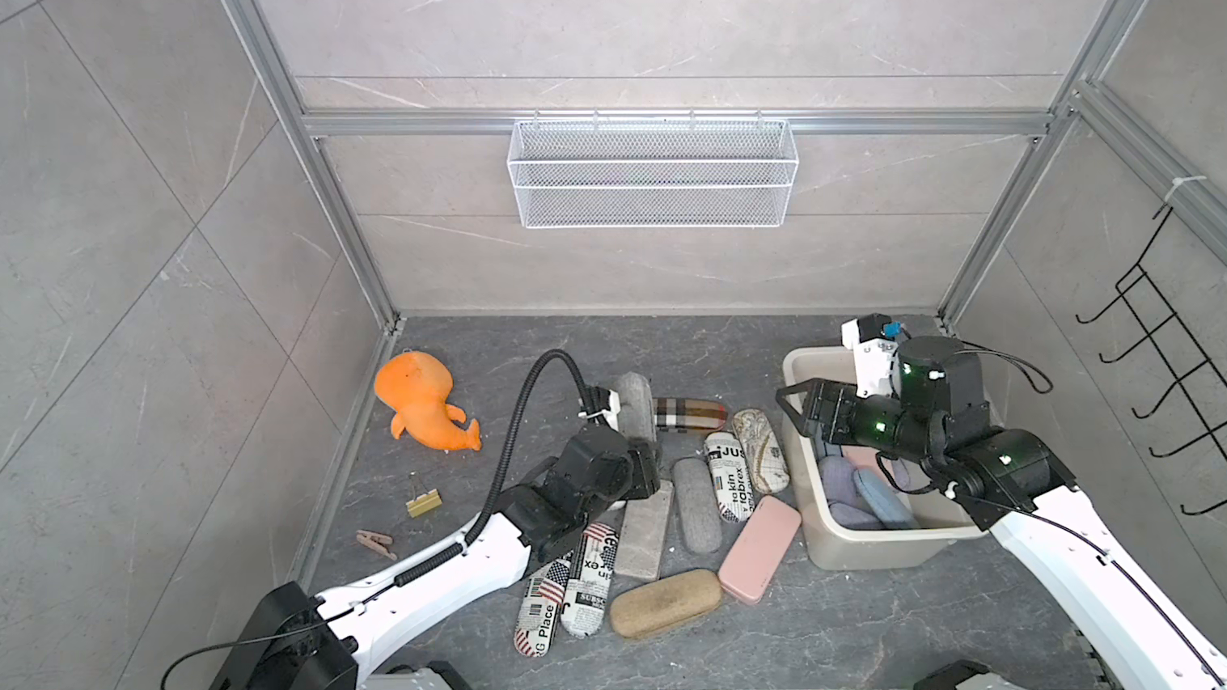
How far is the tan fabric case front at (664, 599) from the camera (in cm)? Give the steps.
Endpoints: (609, 617), (719, 581)
Real span: about 16.4 cm
Apparent span = sqrt((719 - 609)^2 + (617 - 581)^2) = 116 px
Focal length: about 590 px
Depth = focal length * real span / apparent span = 590 * 16.4 / 116 = 83.4 cm
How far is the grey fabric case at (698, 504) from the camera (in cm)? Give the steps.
Endpoints: (689, 456), (706, 553)
Real span: about 15.8 cm
Apparent span = sqrt((706 - 689)^2 + (553 - 456)^2) = 98 px
Depth = focal length * real span / apparent span = 590 * 15.8 / 98 = 95.1 cm
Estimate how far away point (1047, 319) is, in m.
0.99
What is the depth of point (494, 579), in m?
0.54
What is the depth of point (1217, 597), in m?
0.70
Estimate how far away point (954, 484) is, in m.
0.51
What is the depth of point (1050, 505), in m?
0.47
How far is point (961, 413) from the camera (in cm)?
52.8
